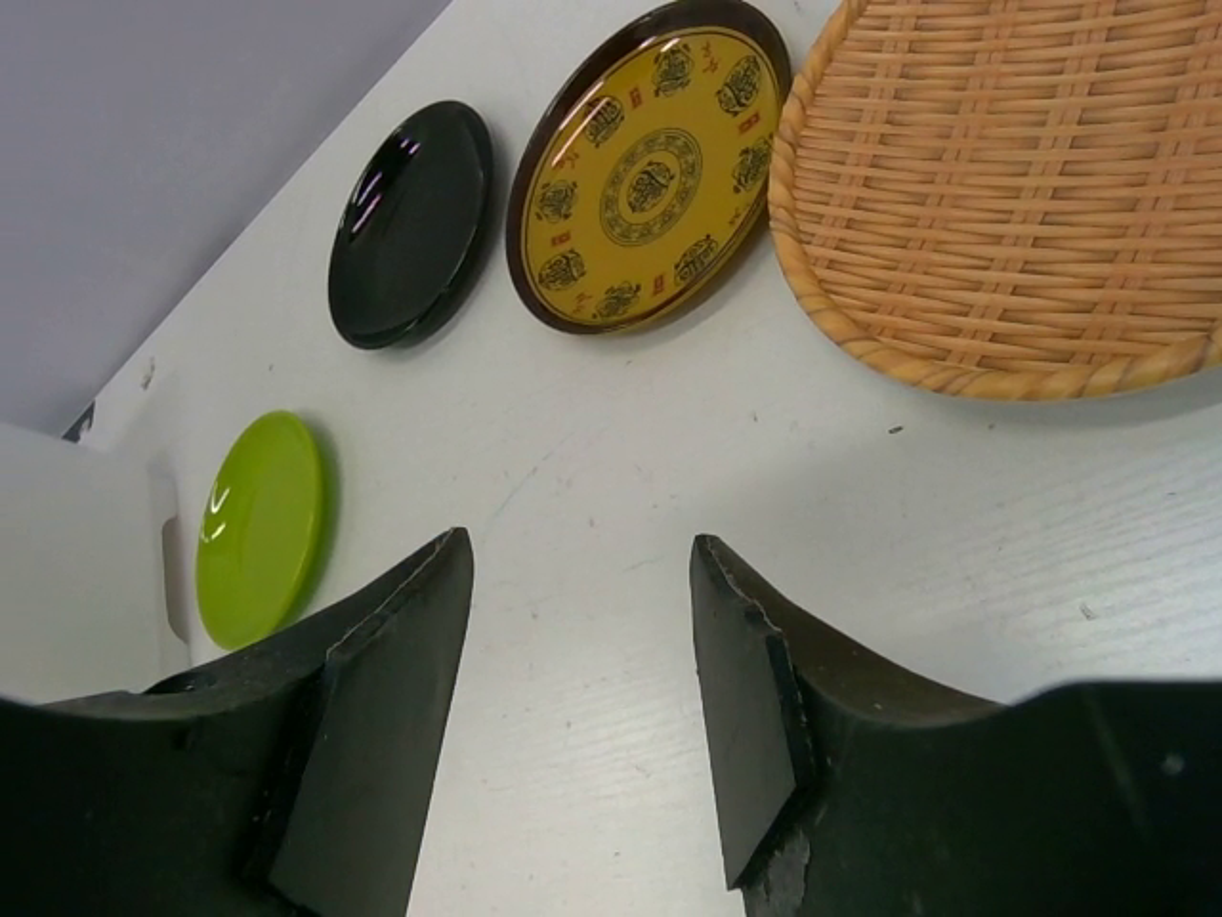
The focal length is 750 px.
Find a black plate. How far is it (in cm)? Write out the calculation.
Location: (405, 224)
Edge pixels: (369, 348), (461, 103)
Span in pixels = √((461 − 369)² + (348 − 103)²) = 262 px
Real span ≈ 14.6 cm
Depth = focal length × real span / span in pixels = 750 × 14.6 / 262 = 41.8 cm
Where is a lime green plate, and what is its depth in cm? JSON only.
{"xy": [258, 526], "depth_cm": 48.5}
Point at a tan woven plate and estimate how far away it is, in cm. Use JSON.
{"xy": [1012, 191], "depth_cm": 21.7}
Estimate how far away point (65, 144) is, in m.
0.540
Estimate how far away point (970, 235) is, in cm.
22.0
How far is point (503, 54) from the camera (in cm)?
43.0
